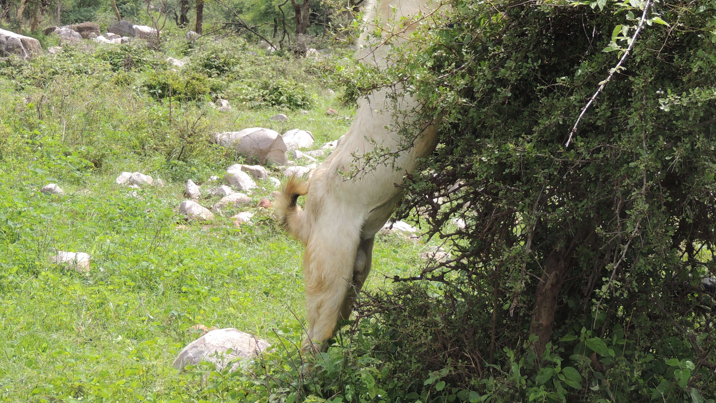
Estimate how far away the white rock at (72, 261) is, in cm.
546.9
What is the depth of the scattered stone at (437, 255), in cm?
580.7
